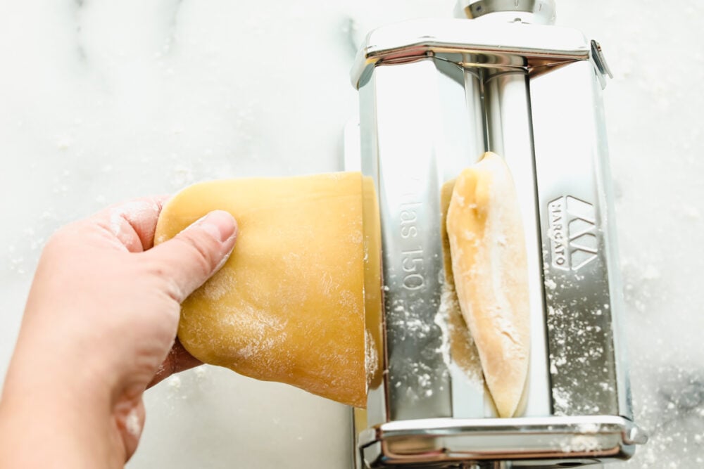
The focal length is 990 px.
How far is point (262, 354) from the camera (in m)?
0.507
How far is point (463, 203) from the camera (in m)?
0.463
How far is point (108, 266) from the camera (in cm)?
47.9
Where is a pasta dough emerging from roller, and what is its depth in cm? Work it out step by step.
Pixel: (493, 275)
Opposite edges: (484, 155), (510, 416)
Size in pixels = √((510 − 484)² + (416 − 155)²) = 262 px
True size ≈ 12.3 cm
Depth = focal length × true size ÷ size in pixels = 990 × 12.3 ÷ 262 = 46.5 cm
